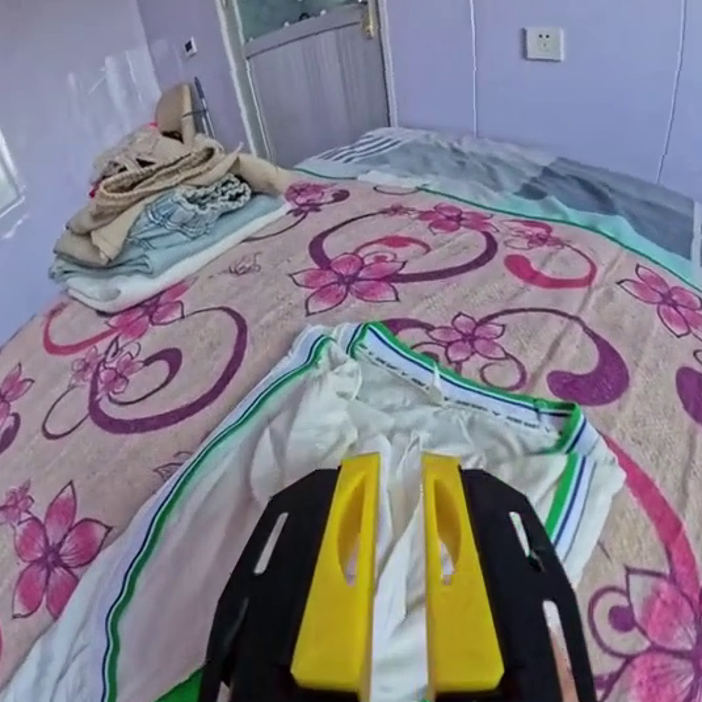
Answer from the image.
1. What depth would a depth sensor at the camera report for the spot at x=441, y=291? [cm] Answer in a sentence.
The z-distance from the camera to the spot at x=441, y=291 is 38.9 centimetres.
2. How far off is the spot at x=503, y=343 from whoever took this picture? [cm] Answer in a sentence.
The picture puts the spot at x=503, y=343 at a depth of 31.3 centimetres.
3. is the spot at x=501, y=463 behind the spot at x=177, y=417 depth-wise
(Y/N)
N.
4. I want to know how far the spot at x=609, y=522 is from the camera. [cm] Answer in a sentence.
The spot at x=609, y=522 appears at a camera distance of 18.4 centimetres.
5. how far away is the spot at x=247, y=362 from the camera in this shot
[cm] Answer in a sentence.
The camera sees the spot at x=247, y=362 at a depth of 35.9 centimetres.
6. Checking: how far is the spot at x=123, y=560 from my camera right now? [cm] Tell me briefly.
The spot at x=123, y=560 is at a depth of 21.0 centimetres.
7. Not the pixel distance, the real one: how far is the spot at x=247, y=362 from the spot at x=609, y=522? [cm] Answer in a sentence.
The direct distance between the spot at x=247, y=362 and the spot at x=609, y=522 works out to 33.6 centimetres.
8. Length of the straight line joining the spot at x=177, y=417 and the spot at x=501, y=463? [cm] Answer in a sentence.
Measured point to point, the spot at x=177, y=417 and the spot at x=501, y=463 are 28.1 centimetres apart.
